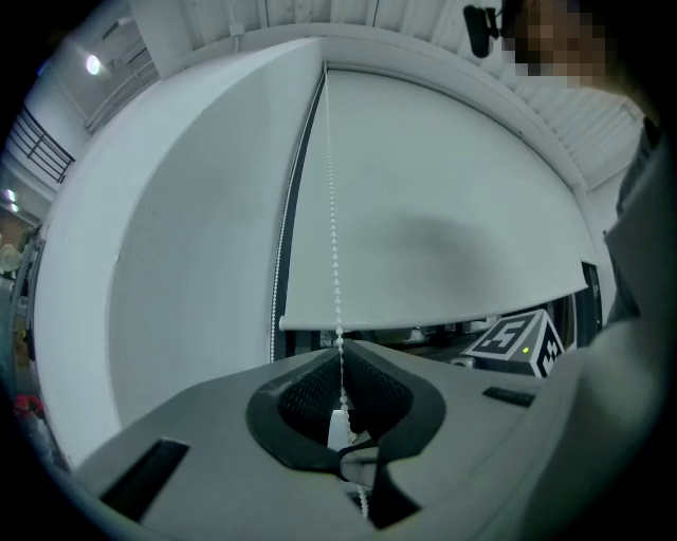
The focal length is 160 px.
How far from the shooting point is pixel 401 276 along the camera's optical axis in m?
0.249

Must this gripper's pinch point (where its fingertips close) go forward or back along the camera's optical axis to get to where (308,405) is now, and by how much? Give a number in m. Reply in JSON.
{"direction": "back", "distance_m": 0.044}

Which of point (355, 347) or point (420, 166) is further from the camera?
point (420, 166)

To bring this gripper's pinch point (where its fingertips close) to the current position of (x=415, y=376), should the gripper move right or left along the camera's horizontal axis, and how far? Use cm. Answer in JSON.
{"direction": "right", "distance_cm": 2.6}

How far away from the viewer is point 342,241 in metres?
0.261

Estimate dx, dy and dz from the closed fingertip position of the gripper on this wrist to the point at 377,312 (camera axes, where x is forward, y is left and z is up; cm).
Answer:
(12.2, -5.2, -1.2)

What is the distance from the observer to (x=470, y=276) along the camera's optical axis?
25.4cm

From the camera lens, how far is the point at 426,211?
0.286m

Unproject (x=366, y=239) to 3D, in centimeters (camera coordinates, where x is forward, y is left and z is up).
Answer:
(26.4, -4.9, 5.1)

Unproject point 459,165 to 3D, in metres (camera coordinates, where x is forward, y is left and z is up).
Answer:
(0.338, -0.344, 0.294)

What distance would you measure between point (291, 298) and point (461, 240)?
340 mm

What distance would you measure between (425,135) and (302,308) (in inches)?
22.78

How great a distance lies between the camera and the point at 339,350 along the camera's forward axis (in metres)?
0.099

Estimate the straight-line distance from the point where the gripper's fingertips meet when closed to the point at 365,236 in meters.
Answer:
0.194

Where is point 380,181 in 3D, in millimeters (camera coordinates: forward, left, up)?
(300, -88, 183)

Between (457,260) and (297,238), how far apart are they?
0.970 ft

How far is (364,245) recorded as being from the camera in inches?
10.28

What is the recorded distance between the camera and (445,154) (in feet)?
1.129

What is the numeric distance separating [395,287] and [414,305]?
0.139 feet

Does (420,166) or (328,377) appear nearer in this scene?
(328,377)

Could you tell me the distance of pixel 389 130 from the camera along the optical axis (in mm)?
356

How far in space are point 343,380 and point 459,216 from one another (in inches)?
14.93

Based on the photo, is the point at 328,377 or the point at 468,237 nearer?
the point at 328,377

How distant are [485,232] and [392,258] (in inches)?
9.99

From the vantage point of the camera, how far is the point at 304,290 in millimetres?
236
